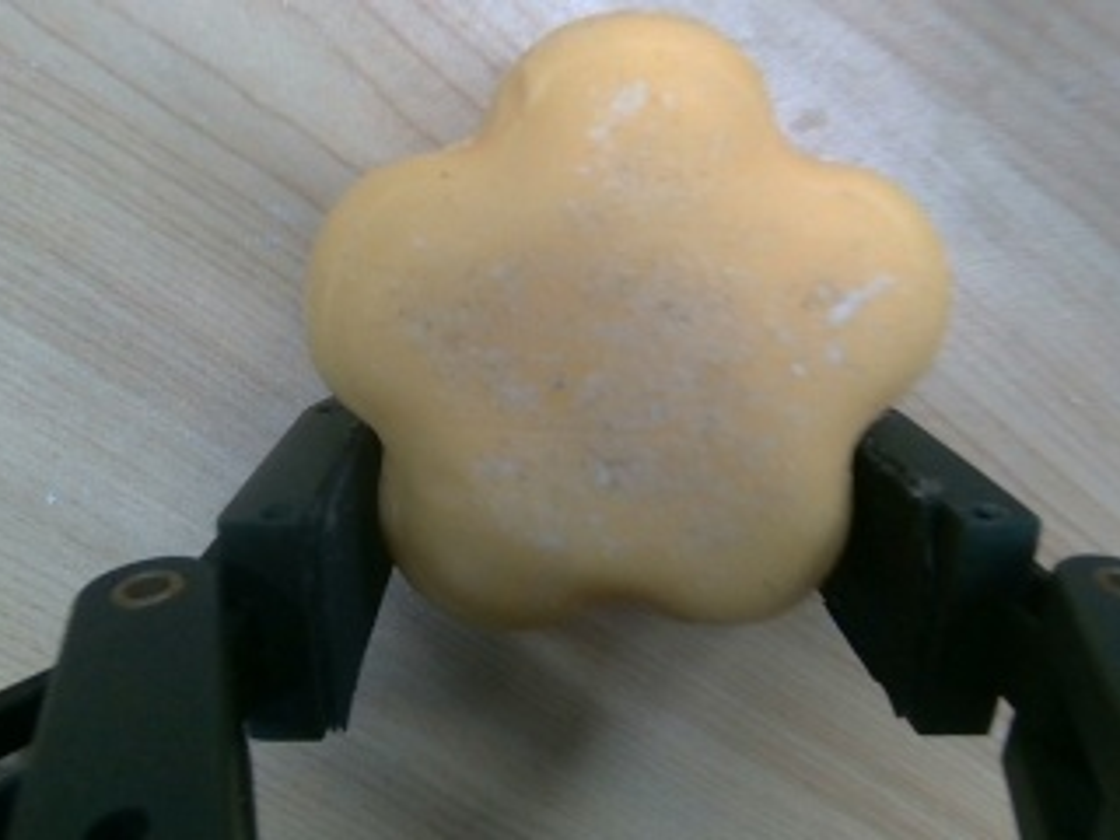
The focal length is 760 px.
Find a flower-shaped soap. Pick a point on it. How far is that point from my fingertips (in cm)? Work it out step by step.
Where the fingertips would meet: pixel (611, 463), depth: about 11.2 cm
Flower-shaped soap: pixel (628, 299), depth: about 6.9 cm
Ahead = object depth - fingertip depth = 6.9 - 11.2 = -4.3 cm
Right of the fingertips: about -0.2 cm
Down from the fingertips: about -1.7 cm
Total distance = sqrt(ahead^2 + right^2 + down^2) = sqrt((-4.3)^2 + (-0.2)^2 + (-1.7)^2) = 4.6 cm
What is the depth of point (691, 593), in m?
0.076
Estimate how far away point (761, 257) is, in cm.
6.9
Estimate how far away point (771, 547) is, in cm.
7.5
